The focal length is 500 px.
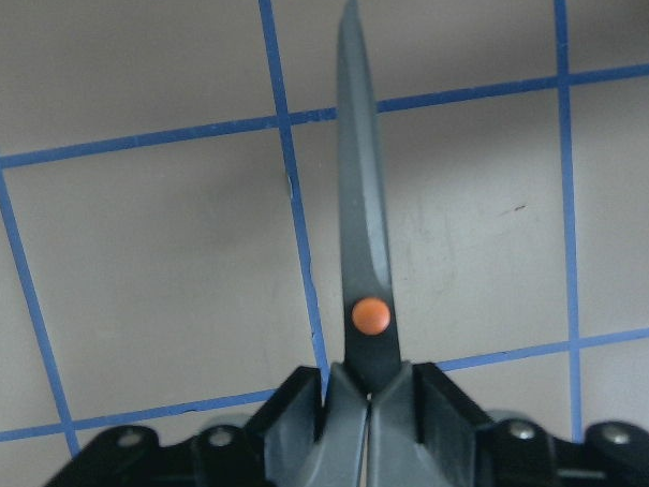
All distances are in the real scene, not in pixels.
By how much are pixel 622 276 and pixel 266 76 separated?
0.364 metres

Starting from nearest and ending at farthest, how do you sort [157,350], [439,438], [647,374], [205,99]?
[439,438]
[205,99]
[157,350]
[647,374]

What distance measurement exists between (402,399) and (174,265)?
0.332 meters

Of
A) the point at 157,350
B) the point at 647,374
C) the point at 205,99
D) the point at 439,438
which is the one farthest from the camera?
the point at 647,374

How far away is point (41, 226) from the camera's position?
41.7 centimetres

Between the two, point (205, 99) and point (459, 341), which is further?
point (459, 341)

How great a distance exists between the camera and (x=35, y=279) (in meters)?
0.425

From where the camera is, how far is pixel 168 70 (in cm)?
40.2

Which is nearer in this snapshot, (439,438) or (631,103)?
(439,438)

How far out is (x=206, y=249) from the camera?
428 mm

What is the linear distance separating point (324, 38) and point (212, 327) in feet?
0.865

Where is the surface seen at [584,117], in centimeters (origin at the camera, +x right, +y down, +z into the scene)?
(22.4, -10.9, 42.7)

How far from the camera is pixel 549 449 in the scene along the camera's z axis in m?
0.091

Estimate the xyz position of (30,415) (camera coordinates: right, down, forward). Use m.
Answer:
(-0.265, 0.155, 0.447)

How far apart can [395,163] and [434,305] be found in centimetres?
13.1

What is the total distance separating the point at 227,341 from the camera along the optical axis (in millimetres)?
442

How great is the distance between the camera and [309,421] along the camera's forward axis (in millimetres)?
130

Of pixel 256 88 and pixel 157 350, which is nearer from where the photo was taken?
pixel 256 88

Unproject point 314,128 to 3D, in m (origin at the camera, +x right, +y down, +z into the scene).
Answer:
(-0.008, -0.097, 0.416)

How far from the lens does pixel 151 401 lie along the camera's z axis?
44.7 centimetres

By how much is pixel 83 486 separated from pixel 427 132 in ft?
1.262

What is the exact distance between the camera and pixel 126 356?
43.9cm

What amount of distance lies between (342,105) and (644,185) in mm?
410
